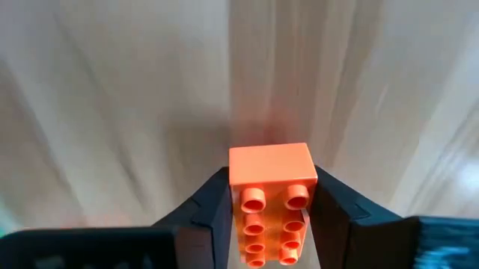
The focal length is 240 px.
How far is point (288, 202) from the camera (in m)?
0.09
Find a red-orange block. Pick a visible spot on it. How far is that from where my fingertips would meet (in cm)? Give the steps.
Where the fingertips would meet: pixel (267, 176), depth ≈ 10.9 cm
Red-orange block: pixel (273, 178), depth ≈ 8.7 cm
Forward = object depth - fingertip depth = 8.7 - 10.9 = -2.2 cm
Right of the fingertips ≈ 0.0 cm
Down from the fingertips ≈ -0.3 cm
Distance = √(forward² + right² + down²) = √((-2.2)² + 0.0² + (-0.3)²) = 2.2 cm
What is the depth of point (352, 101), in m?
0.10
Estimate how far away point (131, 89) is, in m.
0.10
